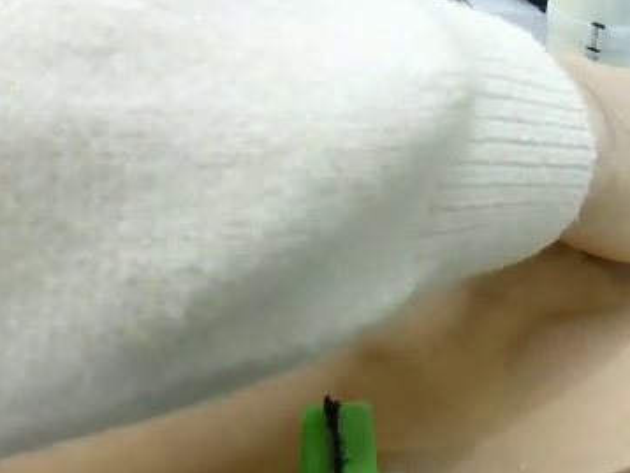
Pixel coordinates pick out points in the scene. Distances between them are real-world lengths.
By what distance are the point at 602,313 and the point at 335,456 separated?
0.12 metres

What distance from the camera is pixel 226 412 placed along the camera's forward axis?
0.18 meters

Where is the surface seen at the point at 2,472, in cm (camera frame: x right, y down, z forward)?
(-8.9, 6.7, 15.9)

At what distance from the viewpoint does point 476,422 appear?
174mm

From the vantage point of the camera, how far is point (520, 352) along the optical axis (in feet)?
0.63

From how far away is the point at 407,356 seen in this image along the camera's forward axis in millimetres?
193

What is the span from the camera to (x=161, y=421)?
0.17 metres

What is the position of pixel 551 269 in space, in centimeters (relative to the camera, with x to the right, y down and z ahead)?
(8.6, 1.2, 22.1)

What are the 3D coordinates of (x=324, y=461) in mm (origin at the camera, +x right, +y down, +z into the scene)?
(2, 46, 127)

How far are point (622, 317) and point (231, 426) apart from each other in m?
0.14

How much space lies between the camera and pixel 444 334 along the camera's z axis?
7.83 inches

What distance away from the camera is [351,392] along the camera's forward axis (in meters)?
0.18

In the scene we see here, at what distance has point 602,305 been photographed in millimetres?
207

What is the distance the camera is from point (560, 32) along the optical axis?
0.65m
